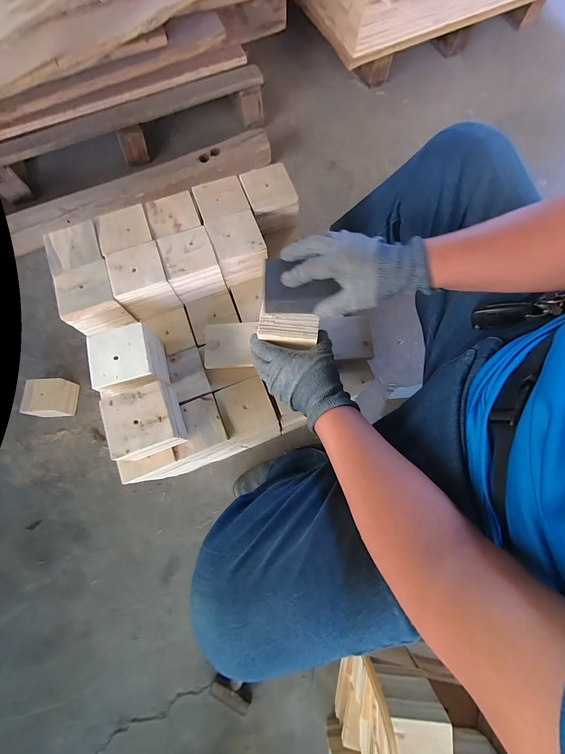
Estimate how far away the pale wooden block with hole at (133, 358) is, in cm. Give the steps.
Endpoints: (88, 362), (165, 352)
Real size ≈ 13.3 cm
Apparent size = √((165 - 88)² + (362 - 352)²) = 78 px
Focal length ≈ 280 px
Distance from the camera = focal length × real size / apparent size = 280 × 13.3 / 78 = 47.7 cm
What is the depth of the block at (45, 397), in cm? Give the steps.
Endpoints: (22, 397), (78, 397)
Real size ≈ 15.9 cm
Apparent size = 78 - 22 = 56 px
Distance from the camera = focal length × real size / apparent size = 280 × 15.9 / 56 = 79.5 cm
